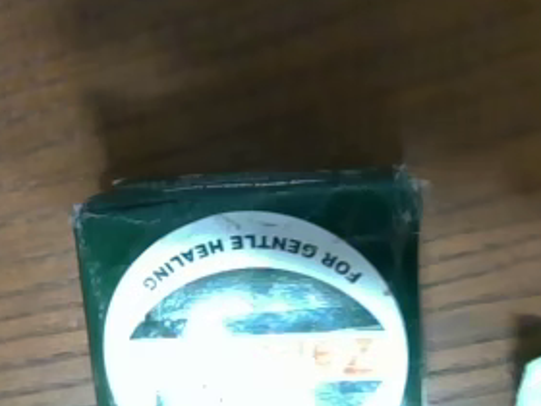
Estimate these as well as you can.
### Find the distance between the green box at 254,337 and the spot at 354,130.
5.1 centimetres.

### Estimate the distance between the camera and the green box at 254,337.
11.0 centimetres.

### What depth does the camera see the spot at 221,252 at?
10.9 centimetres.

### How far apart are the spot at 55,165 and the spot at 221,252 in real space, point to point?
5.4 centimetres.

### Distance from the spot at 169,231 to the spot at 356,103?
5.1 centimetres.

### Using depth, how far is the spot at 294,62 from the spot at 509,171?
5.1 centimetres.

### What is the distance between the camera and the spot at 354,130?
13.5 centimetres.

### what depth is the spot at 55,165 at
14.0 centimetres.

